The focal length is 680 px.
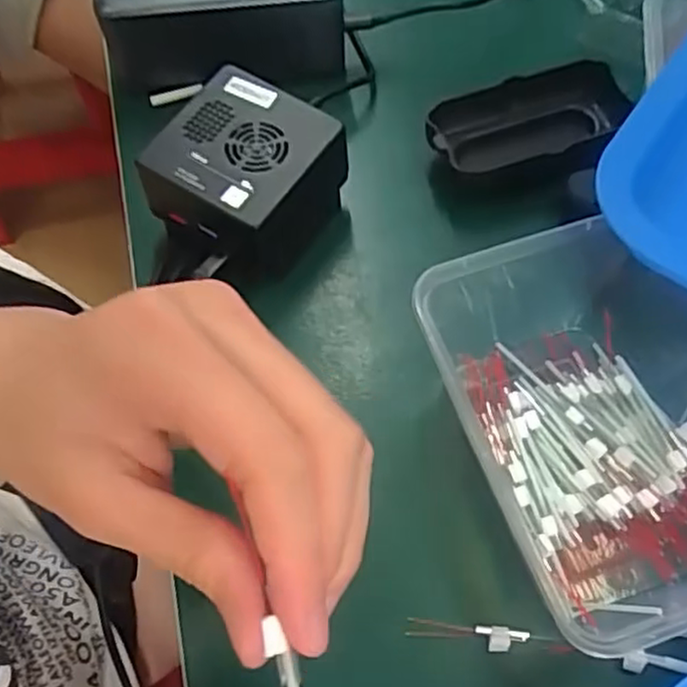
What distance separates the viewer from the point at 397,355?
36.3 centimetres

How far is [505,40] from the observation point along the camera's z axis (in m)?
0.46

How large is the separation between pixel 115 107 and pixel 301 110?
12.8 cm

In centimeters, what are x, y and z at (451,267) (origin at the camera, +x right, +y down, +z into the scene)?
(4.6, -2.9, 29.8)

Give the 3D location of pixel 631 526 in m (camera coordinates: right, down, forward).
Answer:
(0.128, 0.082, 0.288)

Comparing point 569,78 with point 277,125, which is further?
point 569,78

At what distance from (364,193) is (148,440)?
27.4 cm

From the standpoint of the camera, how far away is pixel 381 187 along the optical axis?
1.335 feet

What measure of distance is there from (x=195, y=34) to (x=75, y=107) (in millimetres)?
1147

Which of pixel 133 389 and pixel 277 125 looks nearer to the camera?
pixel 133 389

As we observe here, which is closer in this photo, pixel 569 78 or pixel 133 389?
pixel 133 389

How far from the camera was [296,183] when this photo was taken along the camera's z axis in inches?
13.35

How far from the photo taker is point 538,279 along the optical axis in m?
0.36

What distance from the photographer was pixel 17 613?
0.36 meters

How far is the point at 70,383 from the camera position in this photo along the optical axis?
0.506 feet

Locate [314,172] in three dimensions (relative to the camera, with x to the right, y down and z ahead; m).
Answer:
(-0.012, -0.076, 0.346)

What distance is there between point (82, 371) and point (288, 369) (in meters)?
0.04

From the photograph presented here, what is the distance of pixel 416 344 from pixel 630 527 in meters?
0.14

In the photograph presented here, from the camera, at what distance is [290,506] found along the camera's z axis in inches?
5.43

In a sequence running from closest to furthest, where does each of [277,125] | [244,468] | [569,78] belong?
1. [244,468]
2. [277,125]
3. [569,78]

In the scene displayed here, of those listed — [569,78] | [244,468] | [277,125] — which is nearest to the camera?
[244,468]

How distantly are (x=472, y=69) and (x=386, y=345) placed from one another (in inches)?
8.27

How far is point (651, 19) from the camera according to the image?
400 millimetres
